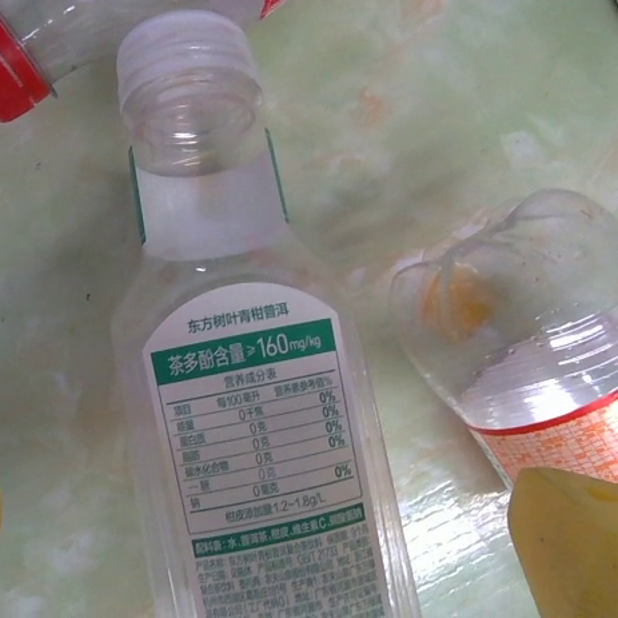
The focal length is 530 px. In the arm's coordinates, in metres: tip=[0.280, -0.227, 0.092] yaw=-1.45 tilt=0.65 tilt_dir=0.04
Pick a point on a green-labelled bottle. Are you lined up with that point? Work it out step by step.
Green-labelled bottle: at (247, 377)
Spot straight below the gripper: (248, 449)
Gap right in the image ≈ 0.000 m
Gap up in the image ≈ 0.014 m
Image right, in the arm's axes = (cos(yaw), sin(yaw)) = (cos(-1.45), sin(-1.45)) = (0.121, -0.993)
Image up, in the arm's axes = (-sin(yaw), cos(yaw)) = (0.993, 0.121)
Move = gap right × image right + gap up × image up = 0.000 × (0.121, -0.993) + 0.014 × (0.993, 0.121) = (0.014, 0.002) m
New position = tip + move = (0.280, -0.227) + (0.014, 0.002) = (0.294, -0.225) m
Length of the move = √(0.014² + 0.002²) = 0.014 m
Lined up (within 0.02 m)? 0.014 < 0.02, so yes
